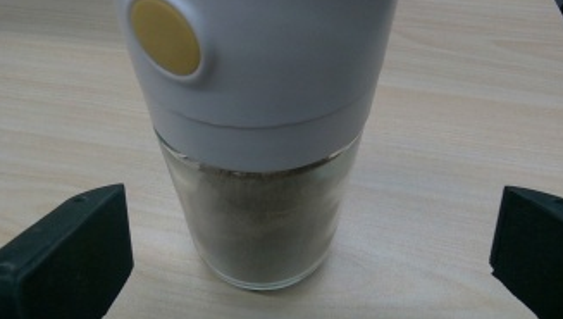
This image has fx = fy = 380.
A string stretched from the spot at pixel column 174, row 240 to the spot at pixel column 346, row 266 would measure 7.8 centimeters.
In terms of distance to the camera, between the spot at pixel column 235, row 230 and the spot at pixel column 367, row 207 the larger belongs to the spot at pixel column 367, row 207.
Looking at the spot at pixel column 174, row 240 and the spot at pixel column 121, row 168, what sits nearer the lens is the spot at pixel column 174, row 240.
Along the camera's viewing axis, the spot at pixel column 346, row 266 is 16.2 centimeters out.
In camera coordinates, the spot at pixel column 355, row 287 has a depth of 15.6 centimeters.
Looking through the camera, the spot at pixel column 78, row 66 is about 25.5 centimeters away.
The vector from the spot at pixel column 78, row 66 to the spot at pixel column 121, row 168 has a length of 10.5 centimeters.
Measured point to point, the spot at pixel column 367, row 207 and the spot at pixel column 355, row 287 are 4.1 centimeters apart.
